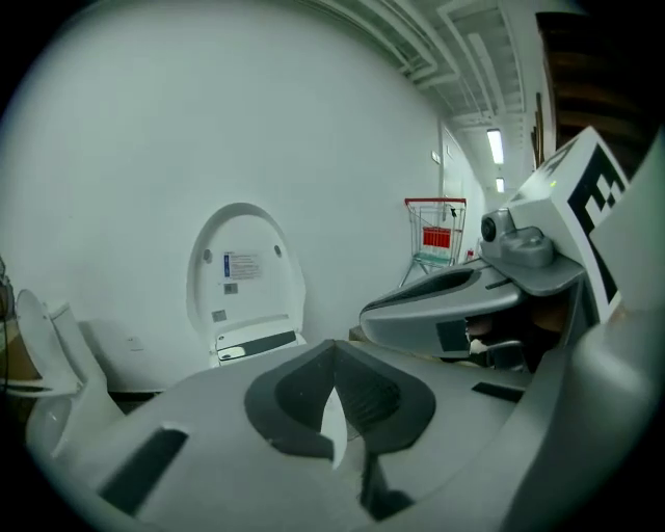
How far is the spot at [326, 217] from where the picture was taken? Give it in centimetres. 80.8 cm or so.
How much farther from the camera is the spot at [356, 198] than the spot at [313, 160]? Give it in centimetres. Roughly 19.3 cm farther from the camera.
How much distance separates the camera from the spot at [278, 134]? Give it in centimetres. Roughly 58.0 cm.
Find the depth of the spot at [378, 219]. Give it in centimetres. The camera is 103.0 cm from the spot at [378, 219].
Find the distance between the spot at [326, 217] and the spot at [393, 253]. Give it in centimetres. Roughly 66.0 cm.
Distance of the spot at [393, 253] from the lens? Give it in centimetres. It's about 119.8 cm away.
